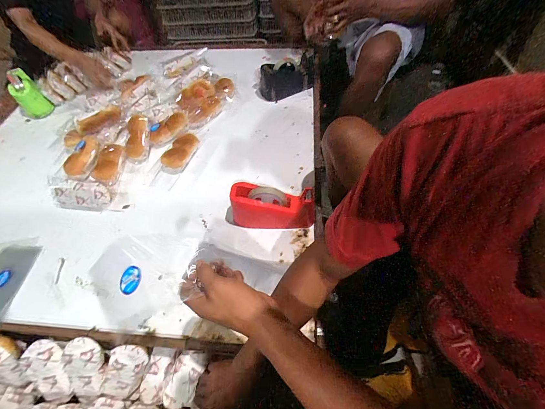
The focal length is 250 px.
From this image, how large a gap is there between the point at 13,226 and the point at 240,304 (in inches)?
33.42

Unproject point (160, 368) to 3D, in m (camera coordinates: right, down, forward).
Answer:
(-0.256, 0.377, 0.582)

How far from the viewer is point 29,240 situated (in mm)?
689

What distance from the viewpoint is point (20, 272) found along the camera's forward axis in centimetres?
63.2

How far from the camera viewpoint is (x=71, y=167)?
2.555ft

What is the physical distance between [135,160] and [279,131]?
1.595 feet

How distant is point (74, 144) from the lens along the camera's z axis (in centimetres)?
84.7

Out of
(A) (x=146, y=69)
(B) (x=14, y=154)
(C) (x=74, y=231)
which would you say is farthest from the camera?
(A) (x=146, y=69)

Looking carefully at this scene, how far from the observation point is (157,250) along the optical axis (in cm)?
65.0

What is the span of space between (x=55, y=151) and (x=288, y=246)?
843mm

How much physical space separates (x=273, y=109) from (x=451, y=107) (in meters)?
0.775

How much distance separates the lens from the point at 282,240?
0.634 metres

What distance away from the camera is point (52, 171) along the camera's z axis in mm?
823

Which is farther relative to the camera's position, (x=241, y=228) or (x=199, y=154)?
(x=199, y=154)

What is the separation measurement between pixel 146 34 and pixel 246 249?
1318mm

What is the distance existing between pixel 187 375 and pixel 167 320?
0.118m

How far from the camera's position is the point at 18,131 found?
1001 millimetres

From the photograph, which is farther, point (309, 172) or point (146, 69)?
point (146, 69)

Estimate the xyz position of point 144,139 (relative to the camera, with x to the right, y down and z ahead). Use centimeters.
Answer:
(-39.7, -20.3, 78.7)

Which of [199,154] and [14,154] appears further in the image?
[14,154]

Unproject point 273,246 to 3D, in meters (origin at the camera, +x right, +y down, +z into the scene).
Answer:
(0.004, 0.103, 0.627)

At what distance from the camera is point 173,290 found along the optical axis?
1.913 feet

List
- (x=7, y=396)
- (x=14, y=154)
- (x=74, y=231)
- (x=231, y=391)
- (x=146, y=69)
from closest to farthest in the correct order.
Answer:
1. (x=231, y=391)
2. (x=7, y=396)
3. (x=74, y=231)
4. (x=14, y=154)
5. (x=146, y=69)
